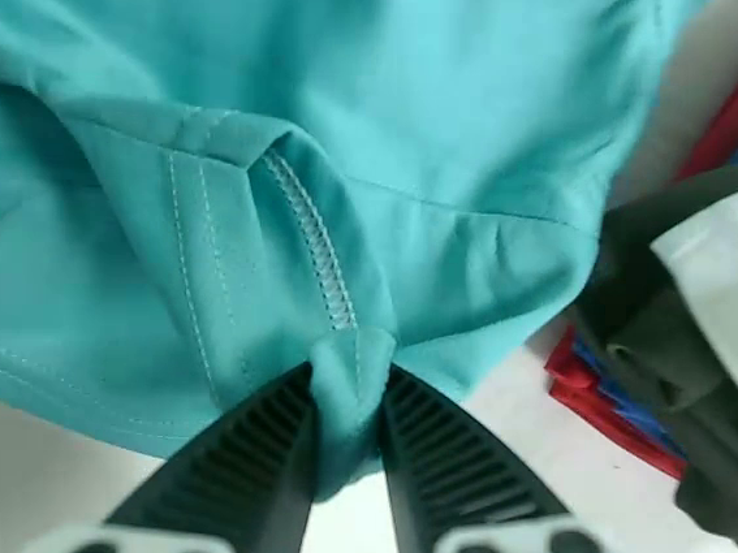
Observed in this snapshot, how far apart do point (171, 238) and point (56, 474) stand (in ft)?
0.28

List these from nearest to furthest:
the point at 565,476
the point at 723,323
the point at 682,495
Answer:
the point at 723,323
the point at 682,495
the point at 565,476

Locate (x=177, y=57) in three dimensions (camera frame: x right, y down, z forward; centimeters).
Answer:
(-4.9, -5.6, 15.5)

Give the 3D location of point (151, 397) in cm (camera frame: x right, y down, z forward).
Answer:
(-5.7, 3.2, 15.6)

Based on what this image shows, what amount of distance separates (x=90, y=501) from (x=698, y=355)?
0.17m

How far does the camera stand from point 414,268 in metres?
0.16

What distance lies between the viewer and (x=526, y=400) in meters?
0.18

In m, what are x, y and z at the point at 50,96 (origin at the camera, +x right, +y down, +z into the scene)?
(-0.074, -0.042, 0.140)

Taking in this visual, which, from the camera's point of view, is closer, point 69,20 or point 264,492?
point 264,492

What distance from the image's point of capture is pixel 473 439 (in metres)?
0.10

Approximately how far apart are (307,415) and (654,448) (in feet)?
0.37

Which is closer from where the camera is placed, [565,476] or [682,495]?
[682,495]

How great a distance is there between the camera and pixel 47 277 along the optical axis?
151 millimetres

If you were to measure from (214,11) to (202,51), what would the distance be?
10mm

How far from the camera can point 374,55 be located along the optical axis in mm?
156

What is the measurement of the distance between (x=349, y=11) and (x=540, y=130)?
0.202 feet

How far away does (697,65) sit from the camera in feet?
0.57

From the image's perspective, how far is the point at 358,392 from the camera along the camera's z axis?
0.12m

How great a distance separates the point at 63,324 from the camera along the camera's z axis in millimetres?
152

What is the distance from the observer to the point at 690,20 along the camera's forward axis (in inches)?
6.80

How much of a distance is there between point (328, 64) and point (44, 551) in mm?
125

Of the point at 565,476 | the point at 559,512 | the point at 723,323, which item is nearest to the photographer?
the point at 559,512
